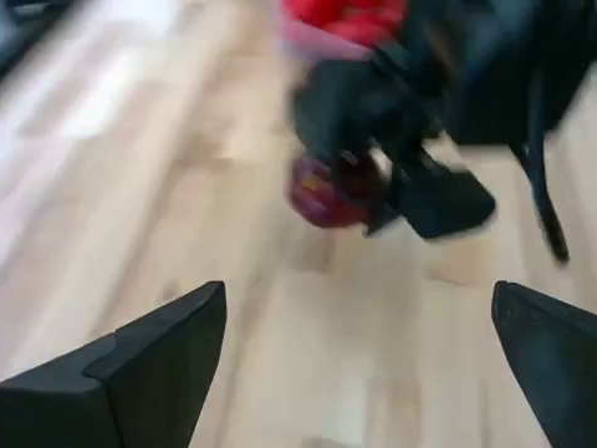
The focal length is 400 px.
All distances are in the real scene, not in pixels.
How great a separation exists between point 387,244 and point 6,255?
0.336 meters

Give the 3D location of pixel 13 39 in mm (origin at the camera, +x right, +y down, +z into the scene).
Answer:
(-344, -223, 508)

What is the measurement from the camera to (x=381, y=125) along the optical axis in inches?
9.48

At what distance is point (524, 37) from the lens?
0.505 feet

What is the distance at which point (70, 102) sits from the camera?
470 mm

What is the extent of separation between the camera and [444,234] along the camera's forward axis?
0.804 ft

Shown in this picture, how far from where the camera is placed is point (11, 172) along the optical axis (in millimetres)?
413

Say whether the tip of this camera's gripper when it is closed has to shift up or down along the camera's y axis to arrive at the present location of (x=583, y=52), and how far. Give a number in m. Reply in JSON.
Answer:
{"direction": "up", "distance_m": 0.091}

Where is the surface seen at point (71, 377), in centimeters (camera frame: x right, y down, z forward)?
(-3.3, 2.3, 6.1)

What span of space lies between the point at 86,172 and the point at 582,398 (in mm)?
441

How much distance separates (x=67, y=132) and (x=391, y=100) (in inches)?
14.36

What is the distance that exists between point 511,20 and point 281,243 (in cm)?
26.0

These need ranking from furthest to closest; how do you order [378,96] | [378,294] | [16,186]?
[16,186]
[378,294]
[378,96]

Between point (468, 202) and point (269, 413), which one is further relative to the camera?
point (269, 413)

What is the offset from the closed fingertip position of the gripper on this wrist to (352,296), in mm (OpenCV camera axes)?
(29, 43, 236)

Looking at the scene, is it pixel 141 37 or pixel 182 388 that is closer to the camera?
pixel 182 388

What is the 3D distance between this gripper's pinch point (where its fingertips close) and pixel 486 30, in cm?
13.2

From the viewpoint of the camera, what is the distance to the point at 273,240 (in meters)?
0.374

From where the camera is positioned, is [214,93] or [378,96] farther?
[214,93]

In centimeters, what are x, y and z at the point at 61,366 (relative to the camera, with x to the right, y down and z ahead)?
(-3.7, 2.2, 6.5)

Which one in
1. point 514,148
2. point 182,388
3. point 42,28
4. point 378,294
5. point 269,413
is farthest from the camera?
point 42,28

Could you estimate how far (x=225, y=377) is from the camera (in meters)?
0.308

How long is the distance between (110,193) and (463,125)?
13.35 inches

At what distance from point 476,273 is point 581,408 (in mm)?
306

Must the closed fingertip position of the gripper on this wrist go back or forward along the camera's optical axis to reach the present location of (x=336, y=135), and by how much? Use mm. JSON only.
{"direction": "forward", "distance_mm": 125}

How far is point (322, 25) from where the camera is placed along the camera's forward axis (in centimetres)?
47.7

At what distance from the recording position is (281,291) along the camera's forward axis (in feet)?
1.136
